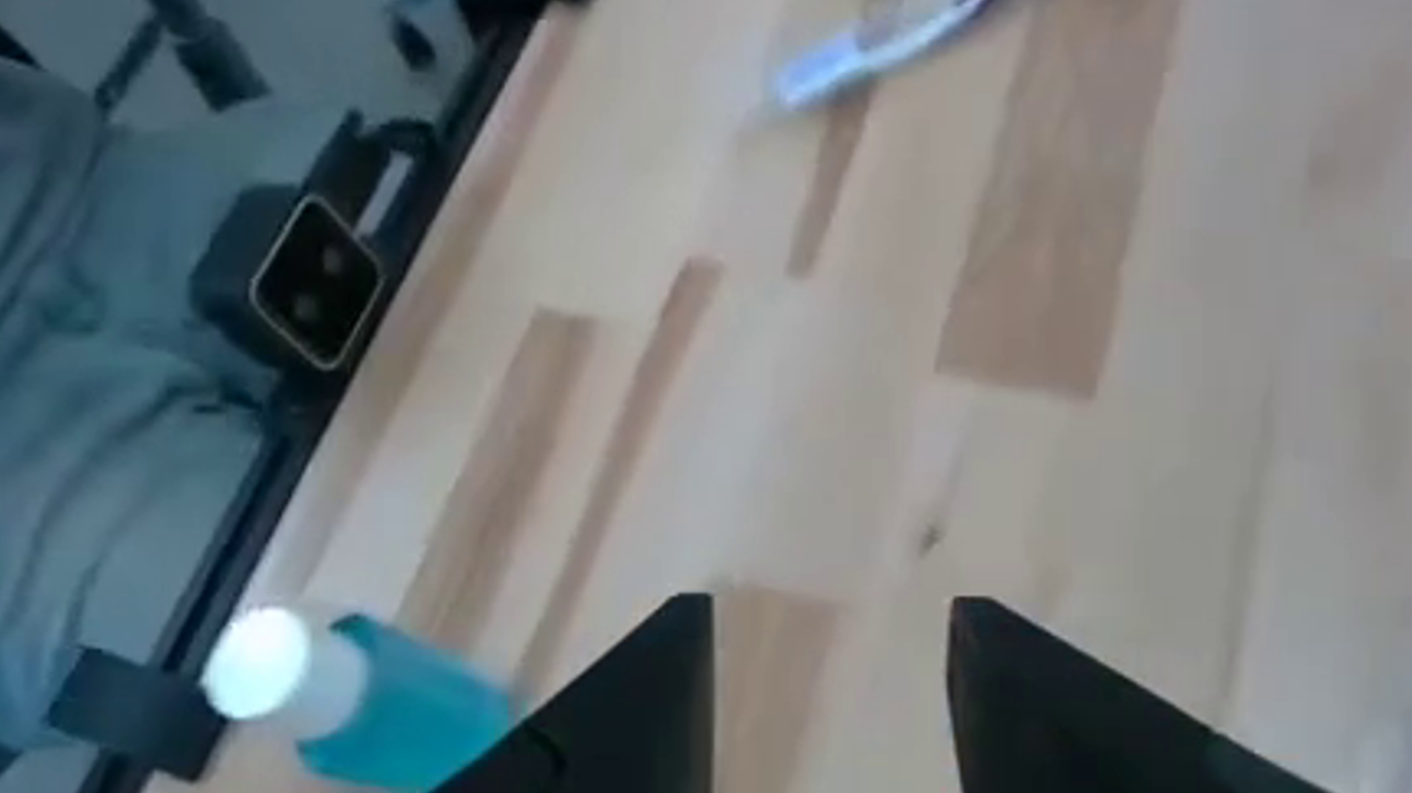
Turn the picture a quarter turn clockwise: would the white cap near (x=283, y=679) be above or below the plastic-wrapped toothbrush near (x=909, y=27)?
Above
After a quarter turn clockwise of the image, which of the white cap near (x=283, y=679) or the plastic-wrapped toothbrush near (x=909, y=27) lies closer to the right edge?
The plastic-wrapped toothbrush
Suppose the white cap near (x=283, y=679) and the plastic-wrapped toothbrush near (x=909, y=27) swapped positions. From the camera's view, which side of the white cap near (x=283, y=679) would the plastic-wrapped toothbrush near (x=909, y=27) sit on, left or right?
Left
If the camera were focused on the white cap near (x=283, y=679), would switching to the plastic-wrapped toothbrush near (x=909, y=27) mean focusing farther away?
Yes
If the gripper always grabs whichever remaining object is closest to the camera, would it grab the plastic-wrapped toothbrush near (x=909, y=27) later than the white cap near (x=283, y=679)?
Yes
